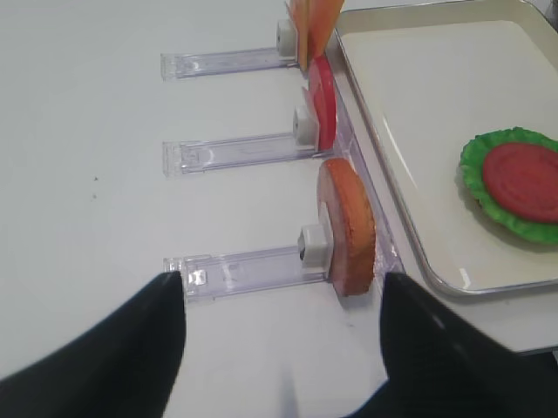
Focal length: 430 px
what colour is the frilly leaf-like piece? It's green.
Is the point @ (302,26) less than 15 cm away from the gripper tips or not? No.
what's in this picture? A white tabletop with clear plastic rails holding upright food-like pieces, next to a shallow tray with a leafy piece and a round slice in it, and dark gripper fingers at the bottom.
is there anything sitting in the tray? Yes, on the right side.
